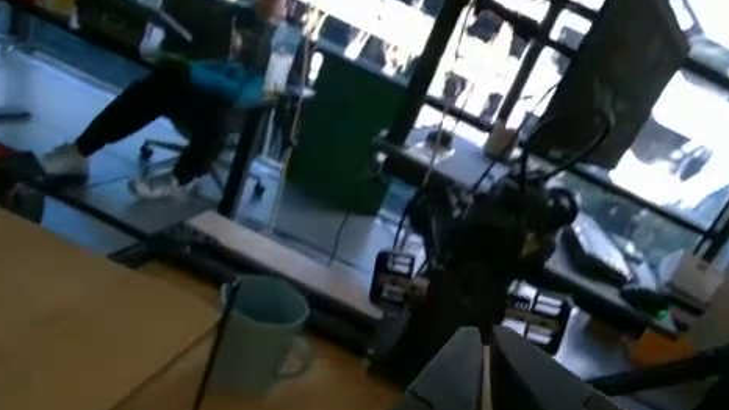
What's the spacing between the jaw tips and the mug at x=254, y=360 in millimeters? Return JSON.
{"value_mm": 437}
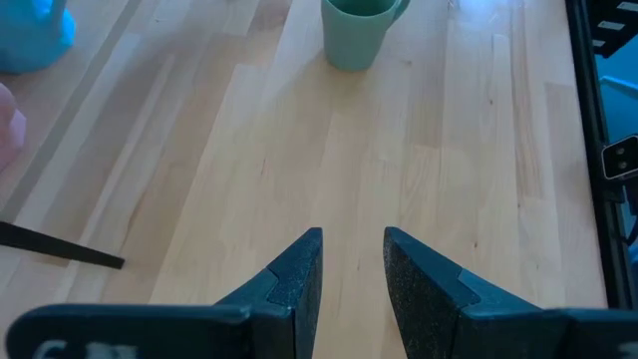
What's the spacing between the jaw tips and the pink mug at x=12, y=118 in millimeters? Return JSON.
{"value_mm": 255}
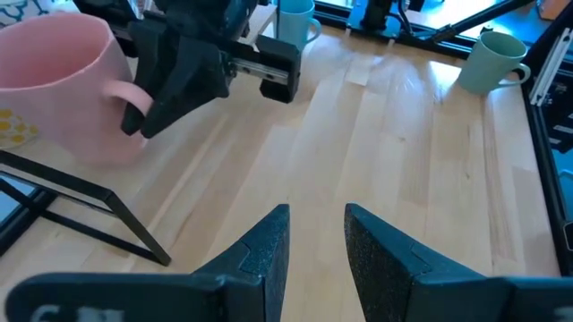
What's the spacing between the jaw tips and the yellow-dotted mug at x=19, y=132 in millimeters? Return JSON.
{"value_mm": 320}
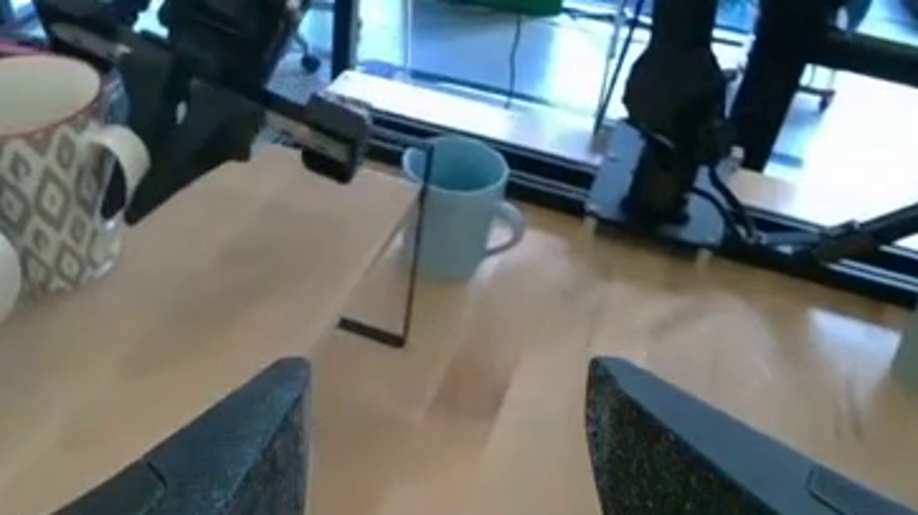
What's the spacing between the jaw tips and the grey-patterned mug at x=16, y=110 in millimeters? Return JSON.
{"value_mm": 367}
